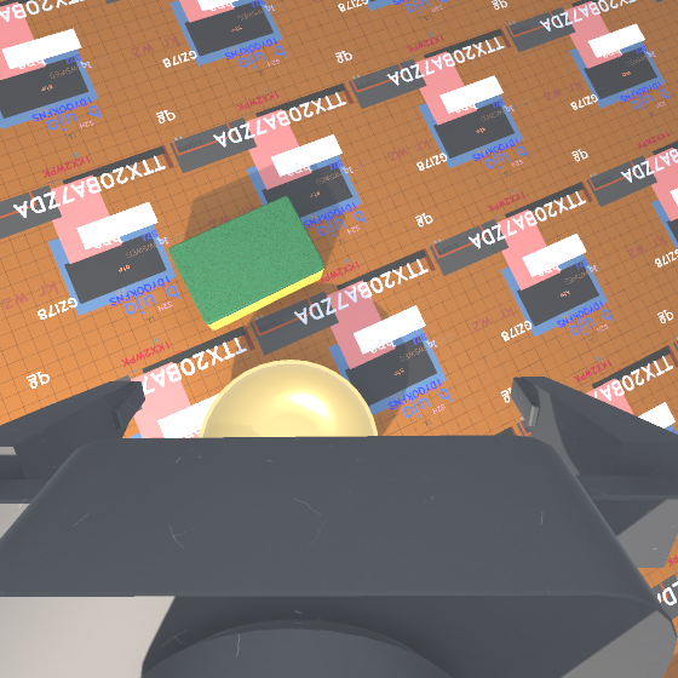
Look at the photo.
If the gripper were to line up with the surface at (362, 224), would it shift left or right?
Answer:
right
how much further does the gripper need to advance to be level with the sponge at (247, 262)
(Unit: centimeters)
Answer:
24.8
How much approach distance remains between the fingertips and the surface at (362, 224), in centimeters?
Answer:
31.5
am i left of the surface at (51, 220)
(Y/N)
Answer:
N
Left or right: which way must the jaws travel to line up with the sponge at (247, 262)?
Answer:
left
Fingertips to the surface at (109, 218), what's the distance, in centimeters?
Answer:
35.1
